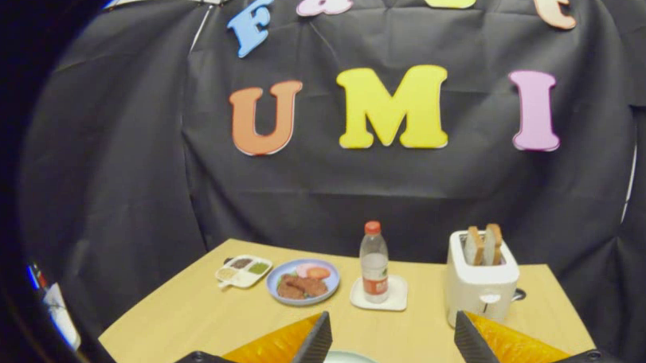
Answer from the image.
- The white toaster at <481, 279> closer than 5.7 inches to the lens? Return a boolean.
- false
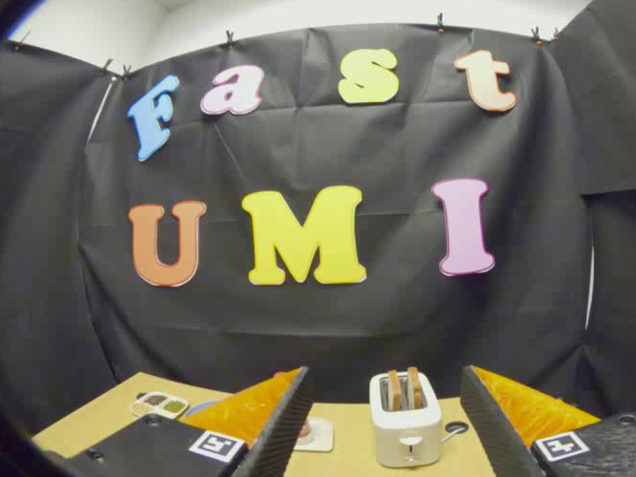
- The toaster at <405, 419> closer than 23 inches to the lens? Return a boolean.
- true
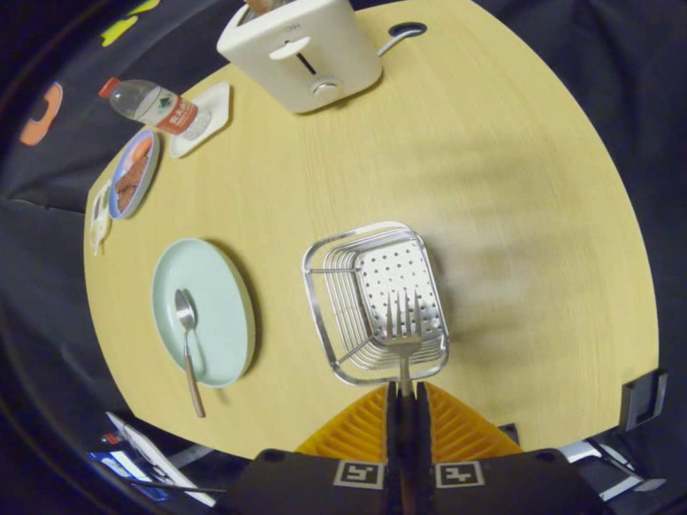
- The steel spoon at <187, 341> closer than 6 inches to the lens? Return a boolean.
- false
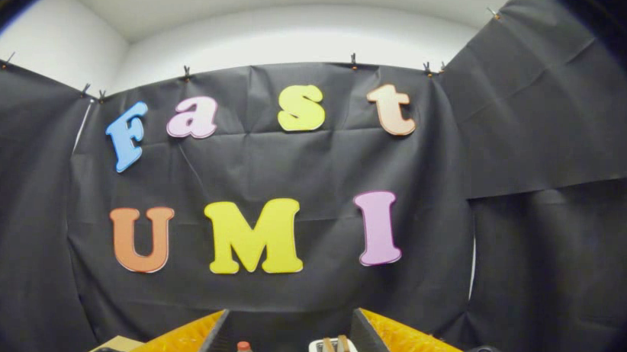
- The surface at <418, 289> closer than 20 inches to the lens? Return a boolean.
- false
